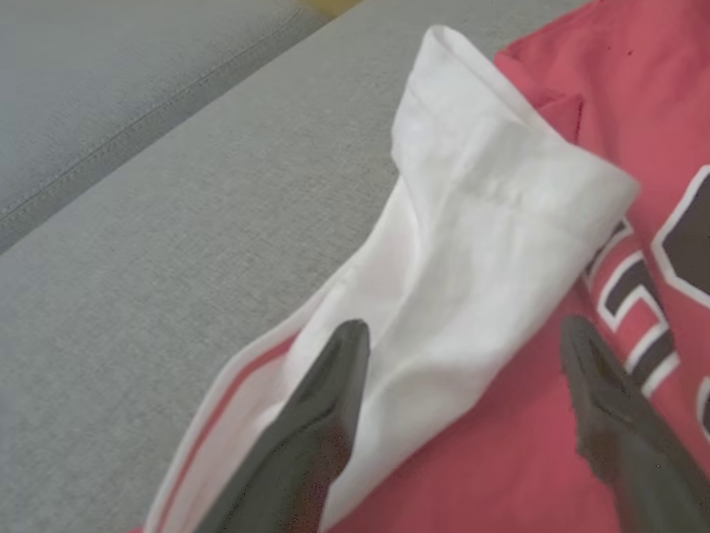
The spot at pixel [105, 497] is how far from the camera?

Approximately 14.9 centimeters

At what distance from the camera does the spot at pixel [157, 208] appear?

Approximately 25.3 centimeters

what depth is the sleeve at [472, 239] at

Approximately 11.0 centimeters

